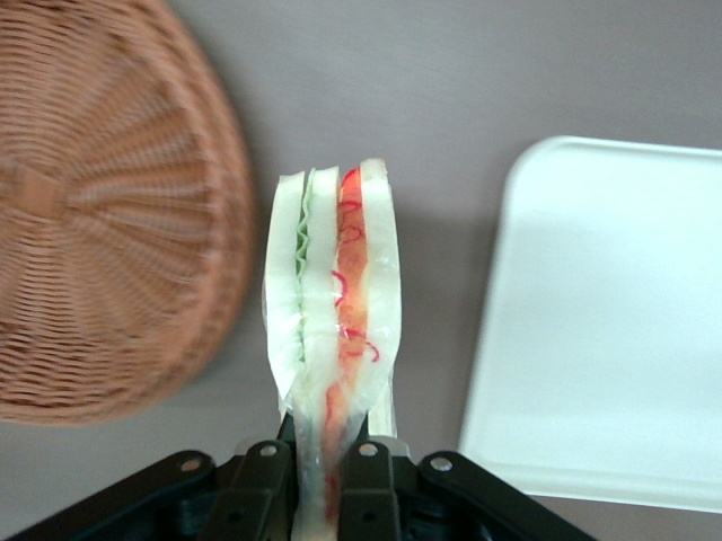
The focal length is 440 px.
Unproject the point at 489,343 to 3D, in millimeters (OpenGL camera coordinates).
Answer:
(90, -48, -314)

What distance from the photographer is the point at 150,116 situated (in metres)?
0.263

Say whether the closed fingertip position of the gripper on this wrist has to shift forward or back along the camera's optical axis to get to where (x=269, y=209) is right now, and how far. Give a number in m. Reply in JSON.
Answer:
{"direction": "forward", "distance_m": 0.129}

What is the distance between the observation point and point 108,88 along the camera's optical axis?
10.21 inches

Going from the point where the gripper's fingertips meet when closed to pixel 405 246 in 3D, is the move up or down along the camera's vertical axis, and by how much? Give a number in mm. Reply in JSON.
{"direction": "up", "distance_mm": 73}

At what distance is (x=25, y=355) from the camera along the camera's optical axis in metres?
0.305

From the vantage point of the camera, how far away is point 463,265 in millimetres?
299

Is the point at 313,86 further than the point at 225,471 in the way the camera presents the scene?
Yes

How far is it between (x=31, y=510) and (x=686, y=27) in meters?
0.599

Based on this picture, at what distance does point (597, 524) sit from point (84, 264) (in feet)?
1.448

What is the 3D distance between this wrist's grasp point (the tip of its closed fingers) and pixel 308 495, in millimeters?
40

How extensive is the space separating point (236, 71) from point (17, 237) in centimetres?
18.3

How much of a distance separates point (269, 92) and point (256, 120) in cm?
1.8

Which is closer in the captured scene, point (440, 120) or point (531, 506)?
point (531, 506)

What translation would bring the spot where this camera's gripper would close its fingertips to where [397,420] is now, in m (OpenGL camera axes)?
(0.038, -0.059, -0.174)

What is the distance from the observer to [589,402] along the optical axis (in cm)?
32.6

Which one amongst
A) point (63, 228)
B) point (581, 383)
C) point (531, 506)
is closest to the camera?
point (531, 506)

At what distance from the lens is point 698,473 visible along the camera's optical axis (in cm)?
34.0

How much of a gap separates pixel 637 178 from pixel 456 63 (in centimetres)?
13.7

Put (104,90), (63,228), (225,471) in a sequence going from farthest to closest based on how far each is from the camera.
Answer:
(63,228)
(104,90)
(225,471)

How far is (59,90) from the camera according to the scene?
0.260 m

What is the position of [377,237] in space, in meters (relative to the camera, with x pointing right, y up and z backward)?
(0.004, 0.013, -0.146)

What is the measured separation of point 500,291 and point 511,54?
0.150m

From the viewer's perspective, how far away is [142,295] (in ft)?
0.978

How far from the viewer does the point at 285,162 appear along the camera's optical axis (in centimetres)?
28.3

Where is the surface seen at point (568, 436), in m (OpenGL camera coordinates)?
(0.157, -0.124, -0.335)
